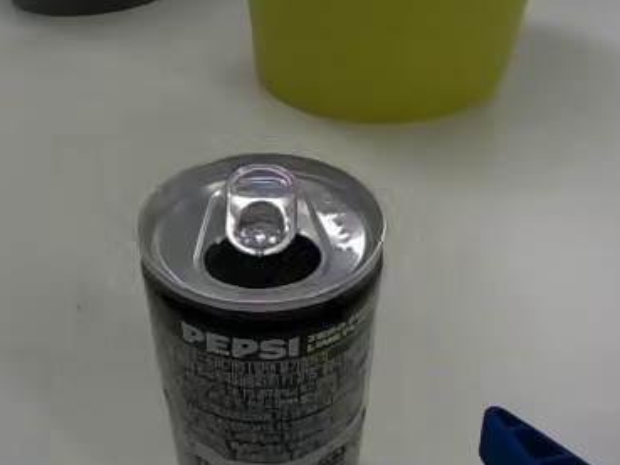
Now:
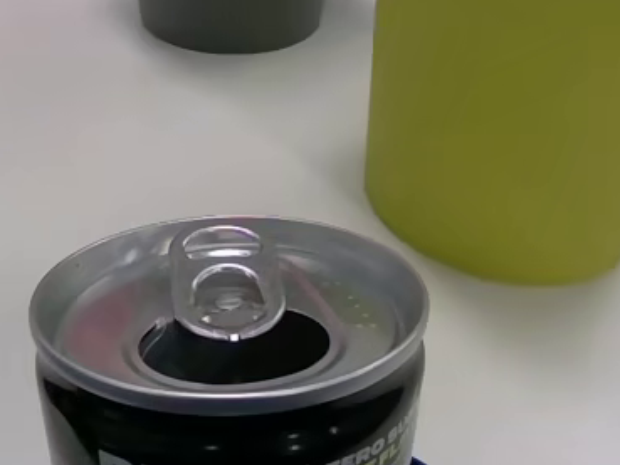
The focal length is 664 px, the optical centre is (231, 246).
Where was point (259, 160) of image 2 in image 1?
[161, 85]
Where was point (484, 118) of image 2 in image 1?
out of view
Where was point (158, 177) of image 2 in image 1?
[70, 115]
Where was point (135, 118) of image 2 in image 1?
[31, 78]
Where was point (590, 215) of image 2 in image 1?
[466, 36]
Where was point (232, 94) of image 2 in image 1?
[119, 44]
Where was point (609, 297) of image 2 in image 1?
[499, 115]
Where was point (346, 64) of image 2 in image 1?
[218, 3]
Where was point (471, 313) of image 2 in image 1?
[388, 151]
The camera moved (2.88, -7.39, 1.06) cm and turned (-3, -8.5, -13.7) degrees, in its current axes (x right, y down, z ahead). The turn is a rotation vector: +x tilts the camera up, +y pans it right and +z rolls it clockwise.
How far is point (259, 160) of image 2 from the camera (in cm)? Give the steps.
Same point in image 1: (161, 85)
Lens distortion: small
Without the rotation = (161, 85) rotated by (3, 8.5, 13.7) degrees = (303, 48)
Shift in y = 48 - 160 = -112 px
Pixels from centre = 48 - 246 = -198 px
Depth = (focal length · move down - pixels from centre · move ahead) / shift = (664 · (-7.39) - (-198) · 1.06) / (-112) = (-4906.96 - (-209.88)) / (-112) = -4697.08 / (-112) = 41.9 cm
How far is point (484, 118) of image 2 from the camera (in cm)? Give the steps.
Same point in image 1: out of view, so can't triangulate
Estimated depth ≈ 28.1 cm
